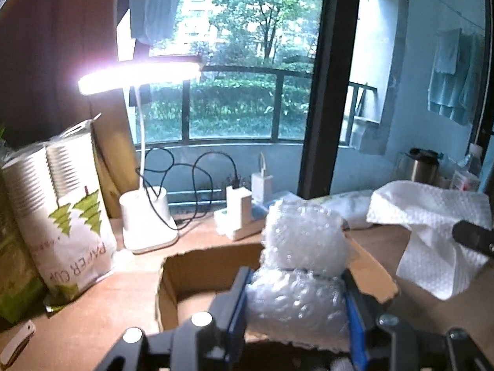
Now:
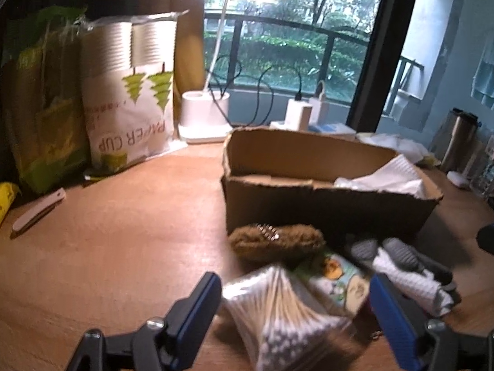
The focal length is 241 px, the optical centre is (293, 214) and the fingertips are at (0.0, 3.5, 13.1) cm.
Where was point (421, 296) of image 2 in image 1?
out of view
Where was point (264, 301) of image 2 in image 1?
out of view
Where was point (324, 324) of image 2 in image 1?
out of view
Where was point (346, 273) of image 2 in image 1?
out of view
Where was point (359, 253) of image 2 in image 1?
out of view
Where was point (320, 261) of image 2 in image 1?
out of view
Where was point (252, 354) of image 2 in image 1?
out of view
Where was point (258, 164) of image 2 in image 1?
[200, 282]
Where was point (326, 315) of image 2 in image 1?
out of view
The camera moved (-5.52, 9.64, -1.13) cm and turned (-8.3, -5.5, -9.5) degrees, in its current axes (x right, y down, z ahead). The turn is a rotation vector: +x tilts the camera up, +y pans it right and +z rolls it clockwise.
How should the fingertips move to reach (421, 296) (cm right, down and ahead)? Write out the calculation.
In image 1: out of view, so can't triangulate
Depth by eye ≈ 15.8 cm
Right of the camera ≈ 9.9 cm
Down from the camera ≈ 6.3 cm
From the fingertips = (right, down, depth) - fingertips = (9.9, 6.3, 15.8) - (0.0, 3.5, 13.1) = (9.9, 2.8, 2.7) cm
Between the fingers? no
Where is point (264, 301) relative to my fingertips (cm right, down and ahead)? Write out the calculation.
In image 1: out of view, so can't triangulate
Depth by eye ≈ 16.0 cm
Right of the camera ≈ -2.0 cm
Down from the camera ≈ 6.1 cm
From the fingertips = (right, down, depth) - fingertips = (-2.0, 6.1, 16.0) - (0.0, 3.5, 13.1) = (-2.0, 2.6, 2.9) cm
Between the fingers? no
